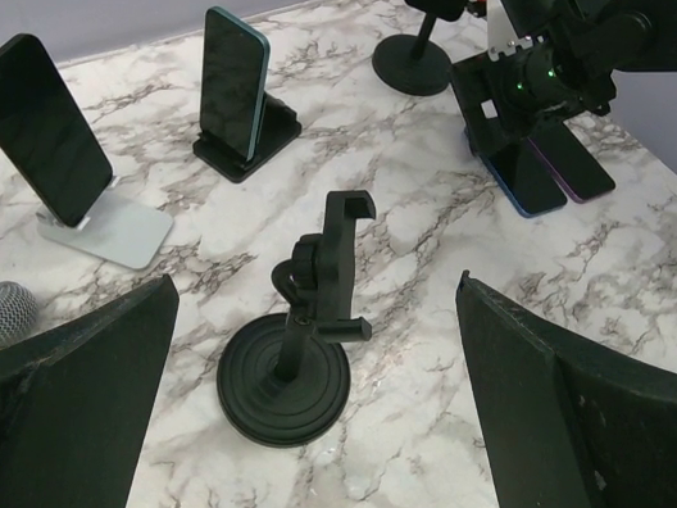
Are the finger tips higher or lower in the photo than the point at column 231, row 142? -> lower
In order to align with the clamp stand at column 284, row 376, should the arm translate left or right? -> left
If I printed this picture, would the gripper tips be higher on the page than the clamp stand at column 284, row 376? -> yes
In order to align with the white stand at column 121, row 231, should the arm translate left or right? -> left
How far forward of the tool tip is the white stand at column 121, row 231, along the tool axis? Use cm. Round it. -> 22 centimeters
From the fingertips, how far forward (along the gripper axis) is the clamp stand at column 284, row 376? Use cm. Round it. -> 9 centimeters
